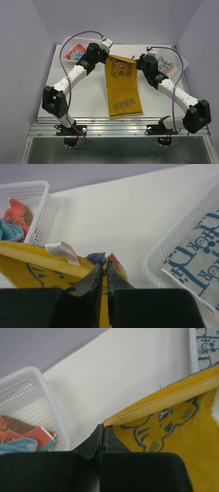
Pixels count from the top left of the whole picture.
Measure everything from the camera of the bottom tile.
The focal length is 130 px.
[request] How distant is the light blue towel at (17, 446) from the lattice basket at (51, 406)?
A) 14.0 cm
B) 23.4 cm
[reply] A)
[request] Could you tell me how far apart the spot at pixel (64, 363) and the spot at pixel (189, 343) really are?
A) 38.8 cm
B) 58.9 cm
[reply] A)
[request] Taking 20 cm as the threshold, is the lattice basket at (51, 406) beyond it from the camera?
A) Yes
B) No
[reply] A)
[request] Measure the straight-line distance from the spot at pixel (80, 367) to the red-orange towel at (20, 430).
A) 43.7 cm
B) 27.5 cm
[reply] B)
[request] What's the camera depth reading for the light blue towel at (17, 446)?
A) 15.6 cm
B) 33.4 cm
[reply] B)
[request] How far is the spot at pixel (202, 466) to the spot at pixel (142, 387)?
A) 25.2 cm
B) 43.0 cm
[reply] A)
